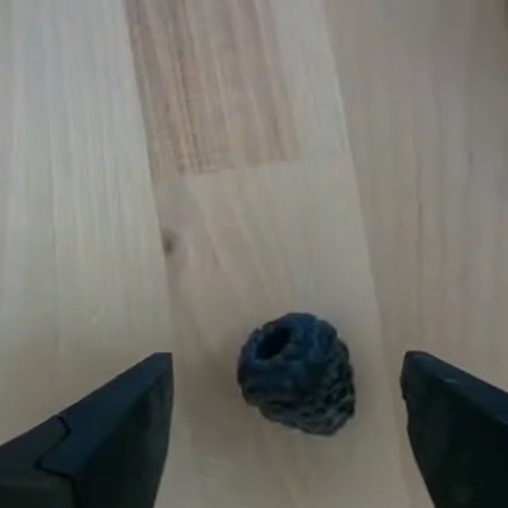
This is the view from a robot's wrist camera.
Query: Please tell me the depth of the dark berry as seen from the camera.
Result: 4.0 inches.
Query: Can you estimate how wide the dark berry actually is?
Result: 1.0 inches.
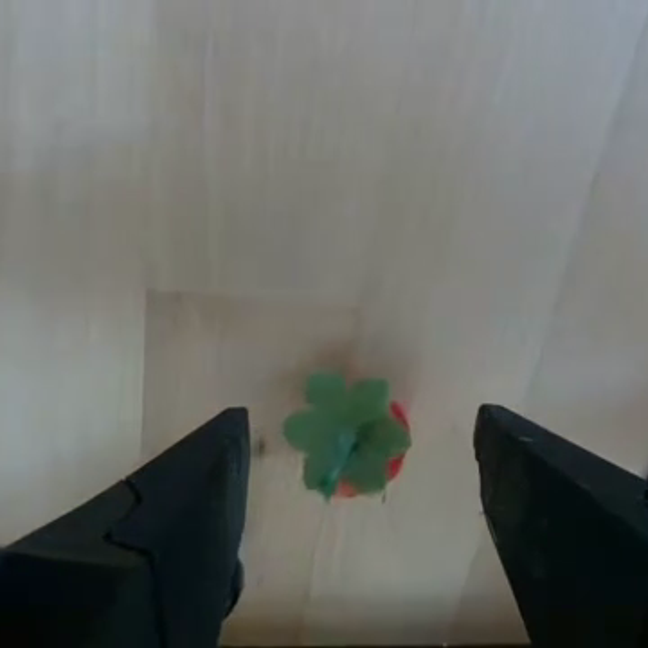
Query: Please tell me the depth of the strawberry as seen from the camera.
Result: 5.1 inches.
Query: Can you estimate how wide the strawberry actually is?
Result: 1.1 inches.
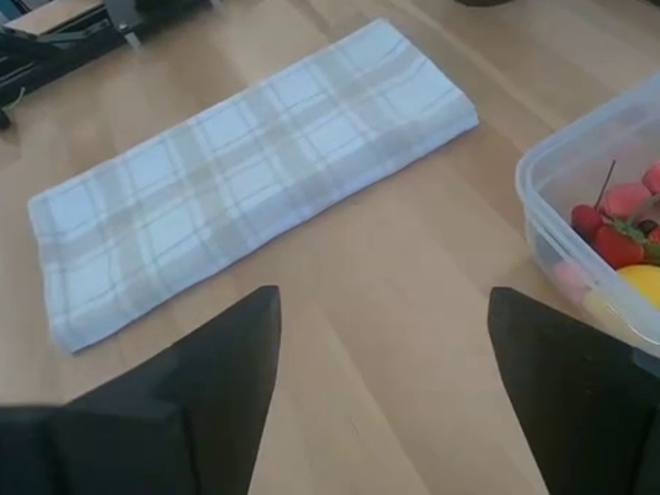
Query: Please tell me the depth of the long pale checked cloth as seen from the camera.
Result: 14.9 inches.
